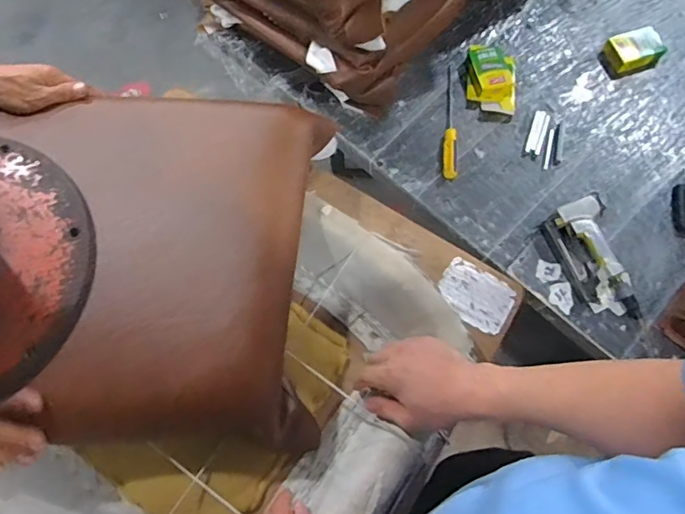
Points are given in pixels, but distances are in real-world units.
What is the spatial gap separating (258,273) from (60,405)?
0.250 m

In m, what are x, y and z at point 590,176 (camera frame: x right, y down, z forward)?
(0.518, -0.168, 1.077)

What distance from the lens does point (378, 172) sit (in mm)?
1109

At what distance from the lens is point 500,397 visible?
0.518 meters

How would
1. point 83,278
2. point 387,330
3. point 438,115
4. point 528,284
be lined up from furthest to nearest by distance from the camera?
point 438,115, point 528,284, point 387,330, point 83,278

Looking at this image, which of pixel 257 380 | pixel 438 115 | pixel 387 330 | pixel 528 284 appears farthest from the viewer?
pixel 438 115

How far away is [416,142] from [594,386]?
0.737m

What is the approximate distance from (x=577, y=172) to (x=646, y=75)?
0.300 m

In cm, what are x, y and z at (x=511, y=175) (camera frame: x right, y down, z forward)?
(35.6, -17.2, 109.0)

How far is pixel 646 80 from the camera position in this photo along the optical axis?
1141 millimetres

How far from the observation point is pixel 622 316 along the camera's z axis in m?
0.984

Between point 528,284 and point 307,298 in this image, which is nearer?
point 307,298

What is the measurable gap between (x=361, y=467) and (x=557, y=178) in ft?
2.534

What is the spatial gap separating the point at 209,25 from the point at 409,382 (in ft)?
3.357

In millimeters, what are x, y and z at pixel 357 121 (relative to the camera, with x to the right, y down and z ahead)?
(33, -299, 1134)

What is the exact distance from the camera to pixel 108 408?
565 mm

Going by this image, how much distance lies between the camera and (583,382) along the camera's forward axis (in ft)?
1.591

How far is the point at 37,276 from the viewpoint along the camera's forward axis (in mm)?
244

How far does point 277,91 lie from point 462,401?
890mm

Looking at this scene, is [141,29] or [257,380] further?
[141,29]

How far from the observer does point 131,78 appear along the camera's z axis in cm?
222.1

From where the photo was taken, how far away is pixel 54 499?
60.0 centimetres

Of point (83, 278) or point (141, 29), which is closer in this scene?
point (83, 278)
